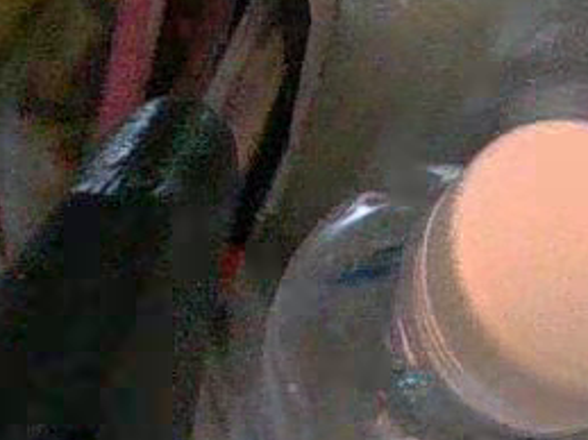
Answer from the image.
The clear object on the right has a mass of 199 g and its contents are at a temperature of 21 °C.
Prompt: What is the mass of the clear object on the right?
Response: The clear object on the right has a mass of 199 g.

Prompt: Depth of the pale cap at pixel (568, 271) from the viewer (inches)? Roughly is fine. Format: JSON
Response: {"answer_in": 3}

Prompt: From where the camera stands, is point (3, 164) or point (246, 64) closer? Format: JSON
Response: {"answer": "point (246, 64)"}

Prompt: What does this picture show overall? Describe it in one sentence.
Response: It is a blurry, grainy close-up of a clear, shiny object with a round pale orange top on the right, and a dark, rounded shape with reddish strips behind it on the left.

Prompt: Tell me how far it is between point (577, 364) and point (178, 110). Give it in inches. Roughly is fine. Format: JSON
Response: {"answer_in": 2}

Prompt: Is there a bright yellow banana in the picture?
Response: No, there is no bright yellow banana in the picture.

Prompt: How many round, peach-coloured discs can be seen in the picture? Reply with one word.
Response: One

